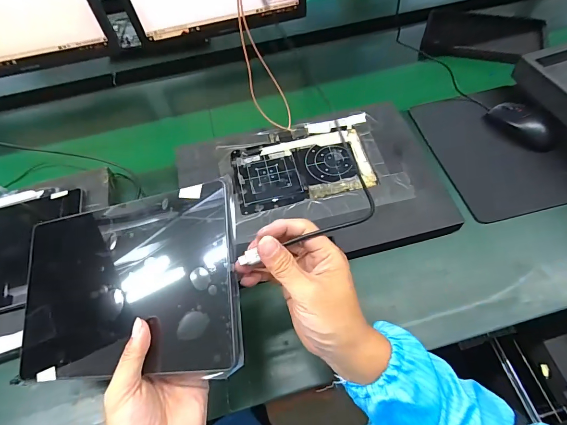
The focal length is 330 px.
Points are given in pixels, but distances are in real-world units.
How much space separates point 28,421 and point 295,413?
0.743 metres

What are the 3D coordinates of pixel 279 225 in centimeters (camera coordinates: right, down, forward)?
(-0.3, 1.2, 29.9)

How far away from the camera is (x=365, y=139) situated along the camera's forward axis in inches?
21.42

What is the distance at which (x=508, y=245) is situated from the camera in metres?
0.444

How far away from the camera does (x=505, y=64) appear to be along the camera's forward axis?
1.804ft

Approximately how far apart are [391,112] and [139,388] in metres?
0.526

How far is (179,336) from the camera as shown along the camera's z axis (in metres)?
0.302

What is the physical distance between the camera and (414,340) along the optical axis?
315 millimetres

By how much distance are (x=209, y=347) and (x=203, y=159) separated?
1.102ft

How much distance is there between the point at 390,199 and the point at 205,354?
1.056 feet

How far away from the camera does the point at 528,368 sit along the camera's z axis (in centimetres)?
52.1

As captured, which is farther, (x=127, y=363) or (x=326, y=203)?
(x=326, y=203)

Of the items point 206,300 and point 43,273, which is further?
point 43,273

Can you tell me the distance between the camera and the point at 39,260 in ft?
1.274

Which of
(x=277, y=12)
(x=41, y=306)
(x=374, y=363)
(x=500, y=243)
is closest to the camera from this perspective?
(x=374, y=363)

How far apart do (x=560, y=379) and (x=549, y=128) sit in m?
0.373

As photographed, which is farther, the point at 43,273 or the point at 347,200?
the point at 347,200

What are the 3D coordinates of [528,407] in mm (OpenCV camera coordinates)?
(375, 299, 506)

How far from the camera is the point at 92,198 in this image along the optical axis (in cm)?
52.6

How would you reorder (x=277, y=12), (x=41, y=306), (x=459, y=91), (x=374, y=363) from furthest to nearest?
(x=277, y=12)
(x=459, y=91)
(x=41, y=306)
(x=374, y=363)

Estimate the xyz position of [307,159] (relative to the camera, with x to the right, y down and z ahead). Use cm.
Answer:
(3.9, -8.6, 53.5)

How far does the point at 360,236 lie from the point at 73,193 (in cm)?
43.5

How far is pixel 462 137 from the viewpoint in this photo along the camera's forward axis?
0.576 metres
